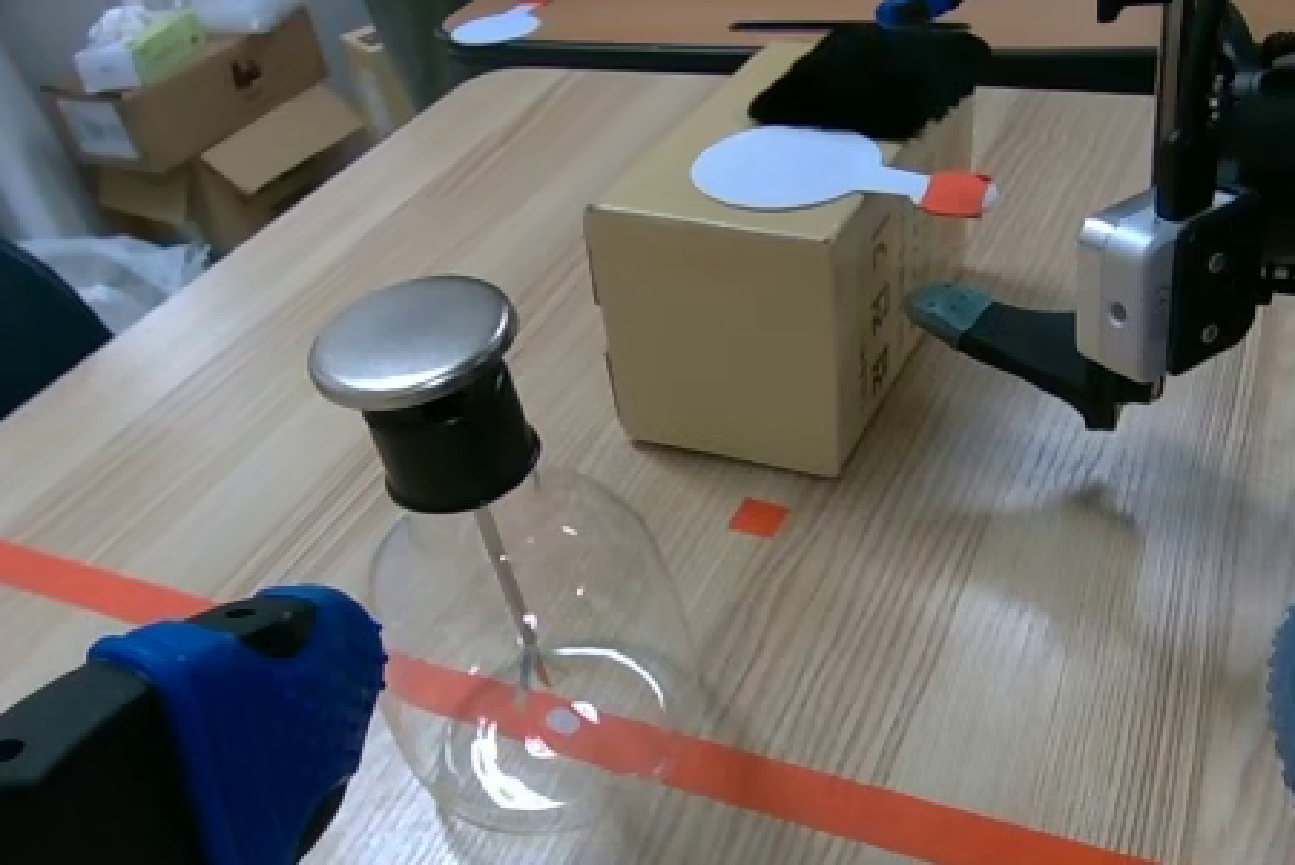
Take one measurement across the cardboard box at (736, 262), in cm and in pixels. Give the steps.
Actual size ~ 13.5 cm
Endpoints: (640, 157), (875, 413)
Size in the image = sqrt((875 - 640)**2 + (413 - 157)**2) = 348 px
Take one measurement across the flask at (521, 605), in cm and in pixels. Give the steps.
Actual size ~ 15.8 cm
Endpoints: (451, 278), (569, 825)
Size in the image = sqrt((569 - 451)**2 + (825 - 278)**2) = 560 px
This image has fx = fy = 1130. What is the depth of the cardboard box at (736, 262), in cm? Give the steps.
Distance = focal length * actual size / size in the image = 1130 * 13.5 / 348 = 43.8 cm
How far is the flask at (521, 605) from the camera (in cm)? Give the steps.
Distance = focal length * actual size / size in the image = 1130 * 15.8 / 560 = 31.9 cm
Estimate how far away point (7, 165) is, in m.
2.05
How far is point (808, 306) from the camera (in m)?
0.40
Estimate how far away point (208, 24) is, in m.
2.08
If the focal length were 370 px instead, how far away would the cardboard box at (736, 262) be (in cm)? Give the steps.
Distance = focal length * actual size / size in the image = 370 * 13.5 / 348 = 14.4 cm
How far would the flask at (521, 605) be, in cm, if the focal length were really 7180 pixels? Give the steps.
Distance = focal length * actual size / size in the image = 7180 * 15.8 / 560 = 202.6 cm
